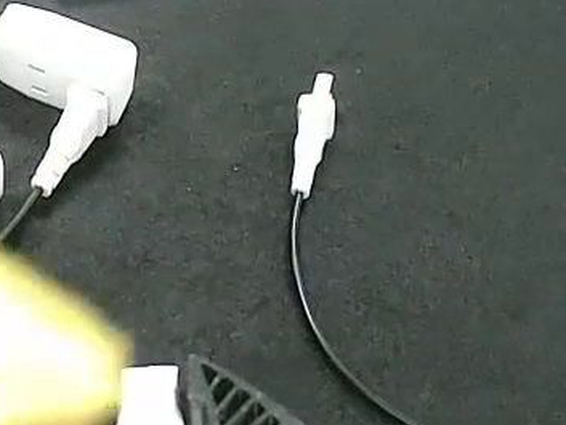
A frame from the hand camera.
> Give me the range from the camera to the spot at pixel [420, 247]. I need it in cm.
29.8 cm
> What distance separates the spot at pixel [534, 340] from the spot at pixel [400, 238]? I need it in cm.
6.5 cm
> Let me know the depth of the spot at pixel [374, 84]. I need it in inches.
13.2 in
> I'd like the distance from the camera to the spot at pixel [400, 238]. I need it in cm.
29.7 cm
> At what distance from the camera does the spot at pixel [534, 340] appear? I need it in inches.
11.6 in
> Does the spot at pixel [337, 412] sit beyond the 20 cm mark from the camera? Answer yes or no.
yes
